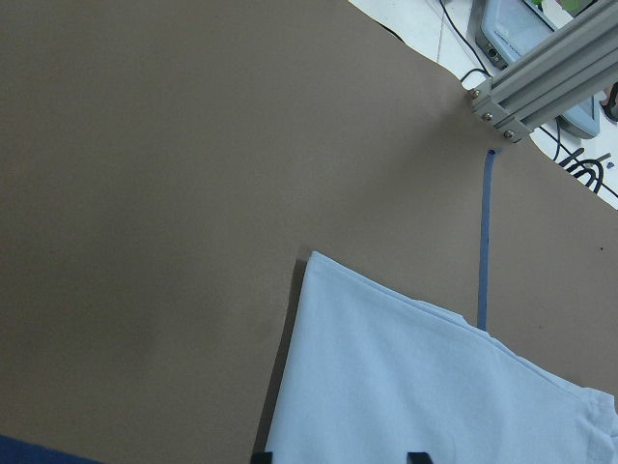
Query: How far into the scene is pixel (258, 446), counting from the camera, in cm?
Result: About 23.1 cm
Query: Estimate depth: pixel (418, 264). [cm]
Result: About 33.9 cm
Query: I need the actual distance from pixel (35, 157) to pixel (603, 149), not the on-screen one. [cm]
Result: About 96.1 cm
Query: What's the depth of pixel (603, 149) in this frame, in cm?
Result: About 86.4 cm
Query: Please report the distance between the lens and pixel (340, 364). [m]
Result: About 0.272 m
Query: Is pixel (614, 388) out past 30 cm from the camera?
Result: Yes
